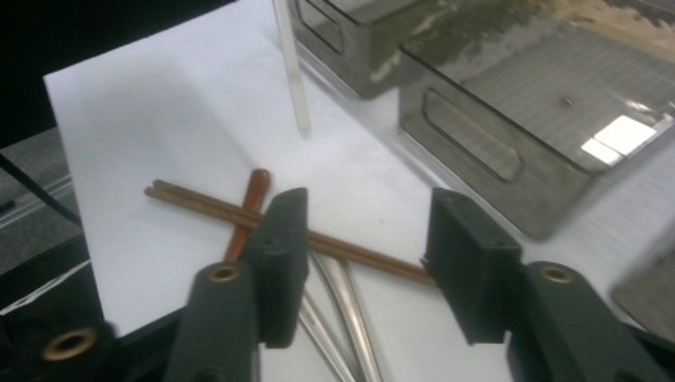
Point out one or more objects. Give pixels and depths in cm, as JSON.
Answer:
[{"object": "brown spoon handle", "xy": [257, 188], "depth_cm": 27.2}]

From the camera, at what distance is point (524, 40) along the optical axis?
13.06 inches

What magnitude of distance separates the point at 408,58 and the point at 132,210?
246 mm

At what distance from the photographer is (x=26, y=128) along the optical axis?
123.0 cm

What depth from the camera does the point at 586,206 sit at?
224mm

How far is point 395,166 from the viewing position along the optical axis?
0.28m

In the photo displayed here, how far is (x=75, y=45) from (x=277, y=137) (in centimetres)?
94.2

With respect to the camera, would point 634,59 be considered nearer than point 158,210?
No

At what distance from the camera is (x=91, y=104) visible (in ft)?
1.22

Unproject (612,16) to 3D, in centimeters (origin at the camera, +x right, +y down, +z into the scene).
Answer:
(27.1, -17.3, 33.7)

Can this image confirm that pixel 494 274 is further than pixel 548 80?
No

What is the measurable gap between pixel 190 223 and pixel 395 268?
0.16 meters

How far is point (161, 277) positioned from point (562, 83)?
0.37 metres

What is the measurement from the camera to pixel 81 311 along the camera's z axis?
0.29 metres

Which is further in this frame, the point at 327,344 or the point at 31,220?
the point at 31,220

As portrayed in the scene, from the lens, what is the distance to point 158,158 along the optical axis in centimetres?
31.4

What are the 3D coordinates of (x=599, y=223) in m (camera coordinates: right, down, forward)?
(0.178, 0.021, 0.232)

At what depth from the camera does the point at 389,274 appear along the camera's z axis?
0.23 m
